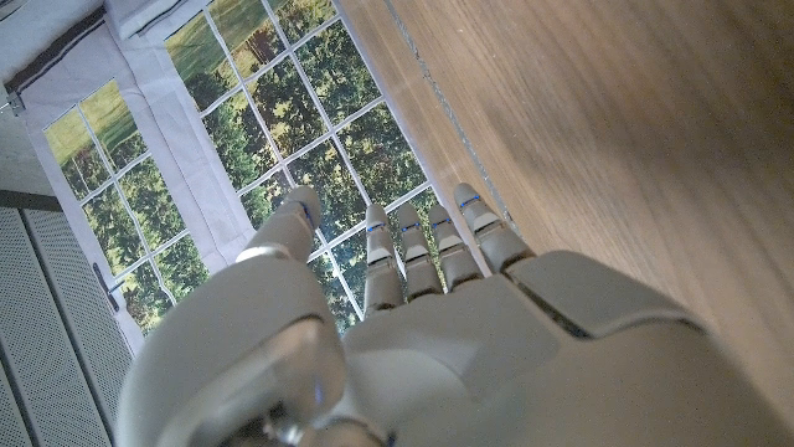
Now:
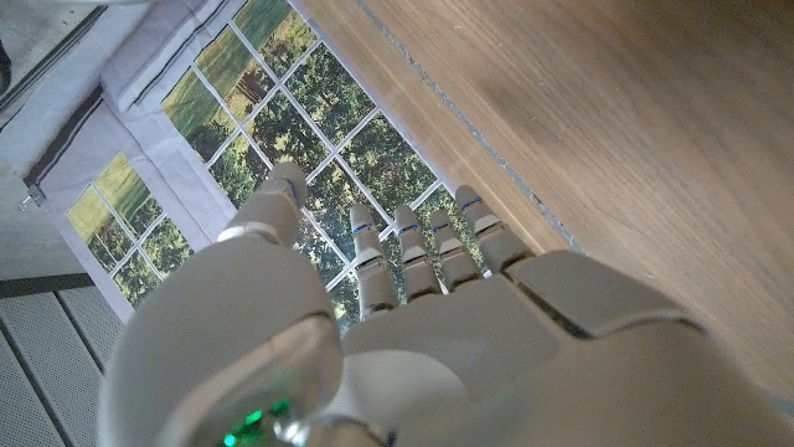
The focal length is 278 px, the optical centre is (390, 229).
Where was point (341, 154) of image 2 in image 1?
[338, 135]
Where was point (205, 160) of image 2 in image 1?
[200, 109]
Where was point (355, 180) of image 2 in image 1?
[347, 163]
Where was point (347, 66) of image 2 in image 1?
[361, 49]
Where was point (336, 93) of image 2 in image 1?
[345, 73]
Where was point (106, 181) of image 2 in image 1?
[92, 106]
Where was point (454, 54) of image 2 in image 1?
[455, 57]
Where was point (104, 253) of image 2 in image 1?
[78, 180]
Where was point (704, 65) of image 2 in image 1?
[652, 111]
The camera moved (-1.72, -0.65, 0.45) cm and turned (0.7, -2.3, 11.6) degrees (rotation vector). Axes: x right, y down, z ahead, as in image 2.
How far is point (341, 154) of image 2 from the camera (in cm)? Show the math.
Match in image 1: (338, 135)
Lens distortion: small
Corrected for the turn = (338, 135) rotated by (-0.7, 2.3, -11.6) degrees = (332, 151)
Disparity in x = 332 − 341 = -9 px, too small to triangulate
Estimated depth ≈ 62.1 cm
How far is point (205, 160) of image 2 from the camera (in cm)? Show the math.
Match in image 1: (200, 109)
Lens distortion: small, but non-square pixels can throw off triangulation
Estimated depth ≈ 67.7 cm
